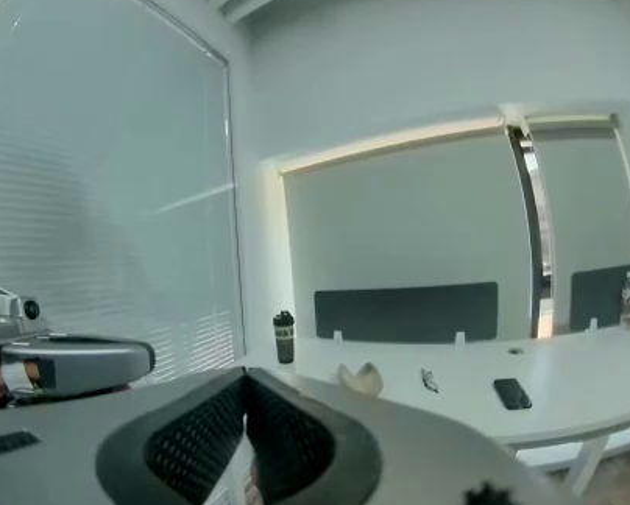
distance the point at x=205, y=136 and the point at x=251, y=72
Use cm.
Approximately 80.7 cm
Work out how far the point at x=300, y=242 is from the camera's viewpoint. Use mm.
Approximately 1379 mm
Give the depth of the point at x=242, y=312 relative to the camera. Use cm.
Approximately 102.2 cm
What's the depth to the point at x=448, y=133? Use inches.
Approximately 44.9 in
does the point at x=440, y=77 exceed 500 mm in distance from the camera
Yes
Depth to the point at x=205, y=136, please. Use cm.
Approximately 91.3 cm
